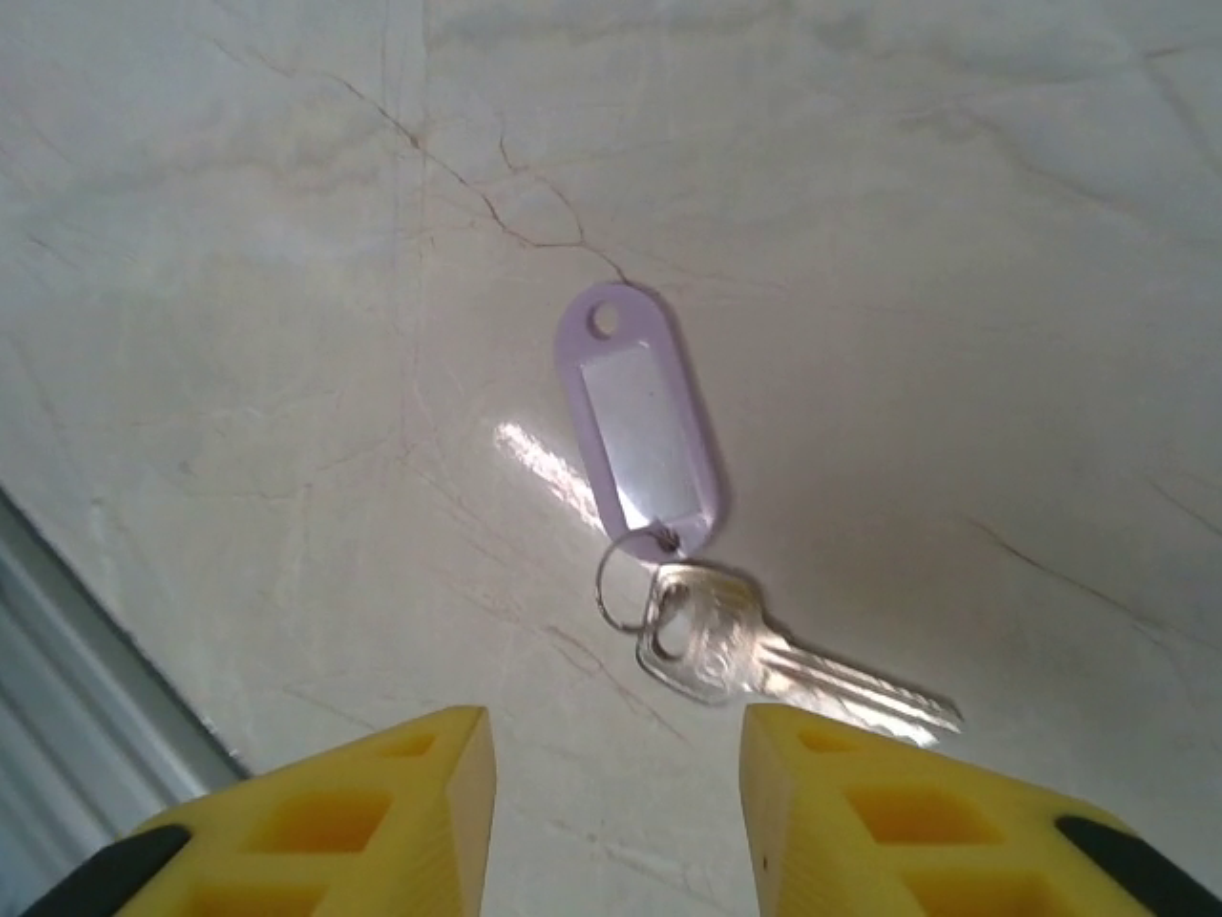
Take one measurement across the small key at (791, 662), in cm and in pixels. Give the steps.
Physical size ≈ 5.2 cm
Opposite edges: (645, 614), (961, 719)
Apparent size = sqrt((961 - 645)^2 + (719 - 614)^2) = 333 px
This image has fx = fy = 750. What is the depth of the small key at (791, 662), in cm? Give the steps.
Depth = focal length * physical size / apparent size = 750 * 5.2 / 333 = 11.7 cm
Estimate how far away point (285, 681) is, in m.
0.175
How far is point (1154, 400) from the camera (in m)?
0.099
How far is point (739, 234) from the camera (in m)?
0.119
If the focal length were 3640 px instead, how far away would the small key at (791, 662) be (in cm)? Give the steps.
Depth = focal length * physical size / apparent size = 3640 * 5.2 / 333 = 56.8 cm
